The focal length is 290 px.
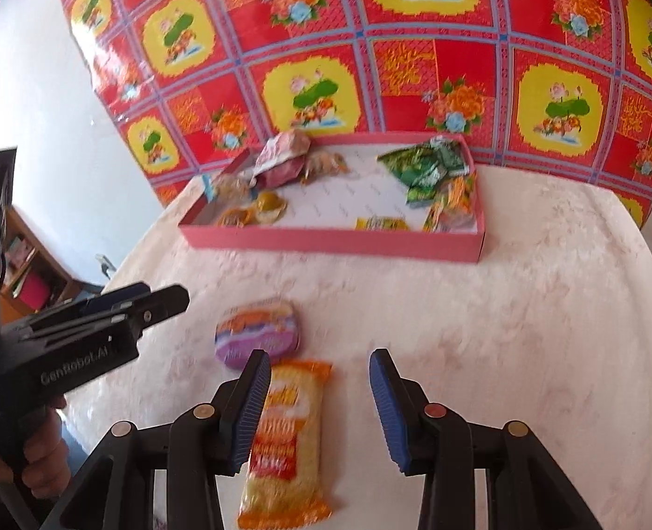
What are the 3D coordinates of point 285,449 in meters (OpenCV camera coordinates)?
(-0.020, 0.092, 0.120)

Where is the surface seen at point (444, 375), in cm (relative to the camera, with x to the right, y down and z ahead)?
(7.0, 6.4, 14.8)

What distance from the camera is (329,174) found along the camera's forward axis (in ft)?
1.034

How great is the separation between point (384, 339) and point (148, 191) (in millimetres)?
556

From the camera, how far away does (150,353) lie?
20.3cm

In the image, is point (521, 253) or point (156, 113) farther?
point (156, 113)

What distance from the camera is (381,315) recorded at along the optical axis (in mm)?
185

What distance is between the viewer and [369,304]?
0.193 m

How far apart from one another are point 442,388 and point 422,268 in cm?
9.1

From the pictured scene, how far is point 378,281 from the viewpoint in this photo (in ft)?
0.672

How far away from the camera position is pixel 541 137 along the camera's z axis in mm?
233

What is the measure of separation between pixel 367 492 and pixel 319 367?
3.08 inches

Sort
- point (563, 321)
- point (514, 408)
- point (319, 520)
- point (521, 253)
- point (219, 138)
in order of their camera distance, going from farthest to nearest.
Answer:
point (219, 138) > point (521, 253) > point (563, 321) > point (514, 408) > point (319, 520)

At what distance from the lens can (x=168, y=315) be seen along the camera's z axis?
0.146m

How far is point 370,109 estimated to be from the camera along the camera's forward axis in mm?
289

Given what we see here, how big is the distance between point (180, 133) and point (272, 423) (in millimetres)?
418

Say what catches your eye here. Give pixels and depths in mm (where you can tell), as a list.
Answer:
- wooden shelf [31,268]
- purple-and-orange jelly cup [260,333]: 176 mm
- orange-yellow snack packet [287,445]: 122 mm
- pink tray [330,243]: 222 mm

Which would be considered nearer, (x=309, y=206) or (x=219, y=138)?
(x=309, y=206)
